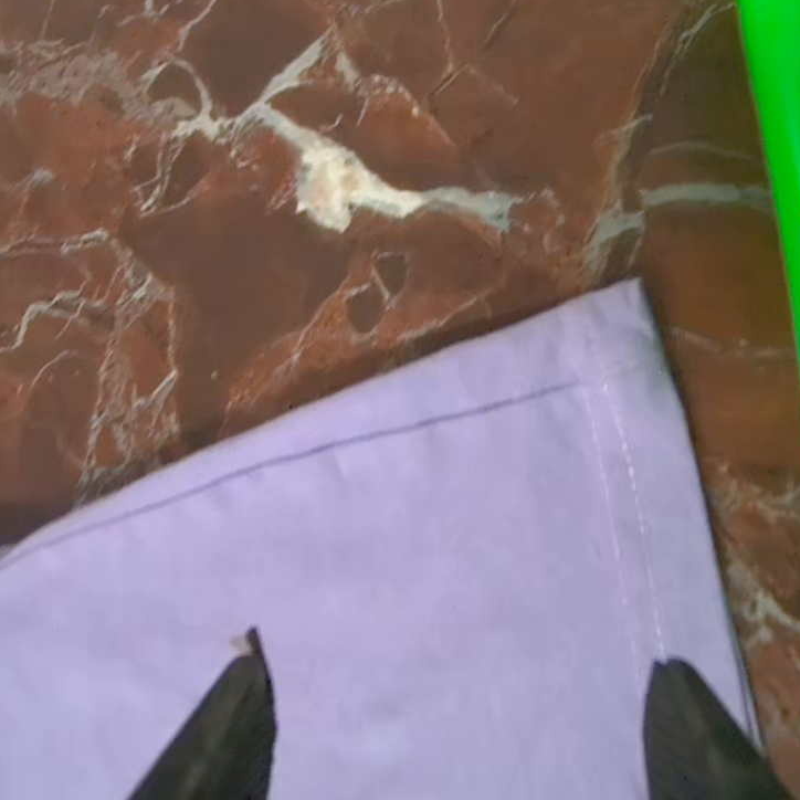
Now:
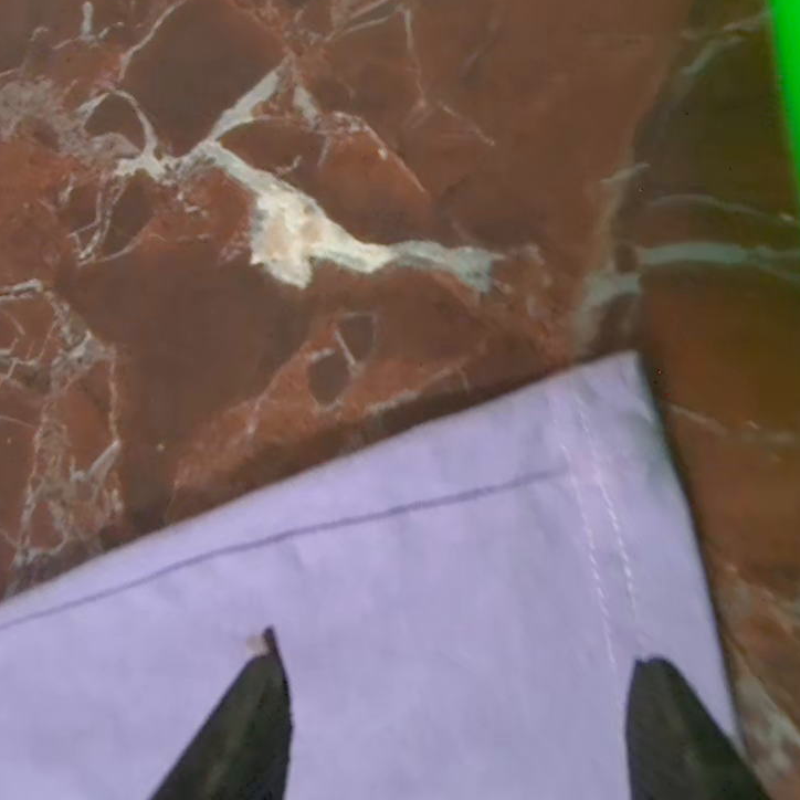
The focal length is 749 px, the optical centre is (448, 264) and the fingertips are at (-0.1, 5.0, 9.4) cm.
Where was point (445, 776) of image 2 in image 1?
[468, 654]
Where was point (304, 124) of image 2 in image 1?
[345, 86]
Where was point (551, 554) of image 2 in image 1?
[564, 457]
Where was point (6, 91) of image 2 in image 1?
[75, 62]
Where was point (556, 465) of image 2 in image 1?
[568, 379]
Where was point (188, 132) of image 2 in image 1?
[240, 96]
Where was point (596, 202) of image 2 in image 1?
[605, 150]
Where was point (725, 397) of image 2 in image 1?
[719, 318]
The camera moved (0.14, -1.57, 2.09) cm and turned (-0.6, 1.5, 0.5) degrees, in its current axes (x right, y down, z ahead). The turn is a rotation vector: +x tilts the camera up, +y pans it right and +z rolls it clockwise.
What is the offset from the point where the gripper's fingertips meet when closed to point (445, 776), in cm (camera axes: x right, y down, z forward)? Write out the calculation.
Same point in image 1: (468, 654)
Lens distortion: small
With the camera's turn undone = (468, 654) rotated by (0.6, -1.5, -0.5) degrees = (452, 644)
Parallax in y = 644 - 776 = -132 px
Pixels from centre = 644 - 264 = 380 px
Depth = (focal length · move down - pixels from centre · move ahead) / parallax = (749 · (-1.57) - 380 · 2.09) / (-132) = (-1175.93 - 794.2) / (-132) = -1970.13 / (-132) = 14.9 cm
Right of the camera ≈ 0.0 cm
Down from the camera ≈ 9.5 cm
From the fingertips = (right, down, depth) - fingertips = (0.0, 9.5, 14.9) - (-0.1, 5.0, 9.4) = (0.1, 4.5, 5.5) cm
If I closed now, would that point be between the fingertips? no
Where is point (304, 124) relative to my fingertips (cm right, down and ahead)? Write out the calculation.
Same point in image 1: (345, 86)
Lens distortion: small, but non-square pixels can throw off triangulation
Depth ≈ 18.7 cm
Right of the camera ≈ -3.6 cm
Down from the camera ≈ -3.3 cm
From the fingertips = (right, down, depth) - fingertips = (-3.6, -3.3, 18.7) - (-0.1, 5.0, 9.4) = (-3.5, -8.3, 9.3) cm
If I closed now, would that point be between the fingertips? no
